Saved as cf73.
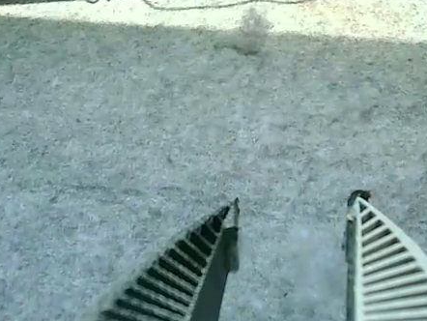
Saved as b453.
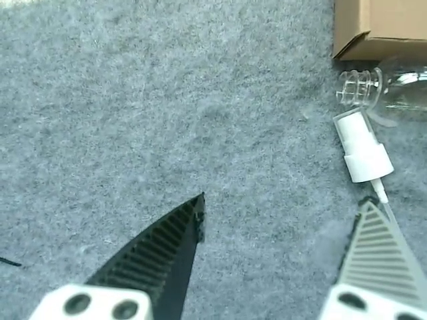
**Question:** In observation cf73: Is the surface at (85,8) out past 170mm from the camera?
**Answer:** yes

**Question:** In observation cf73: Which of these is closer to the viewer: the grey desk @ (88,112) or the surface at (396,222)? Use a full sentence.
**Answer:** Depth-wise, of the grey desk @ (88,112) and the surface at (396,222), the nearer is the surface at (396,222).

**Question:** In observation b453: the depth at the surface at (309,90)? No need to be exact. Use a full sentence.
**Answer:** The z-distance from the camera to the surface at (309,90) is 186mm.

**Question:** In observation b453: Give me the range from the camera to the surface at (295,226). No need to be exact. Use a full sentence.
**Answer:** The surface at (295,226) lies at roughly 191mm from the camera.

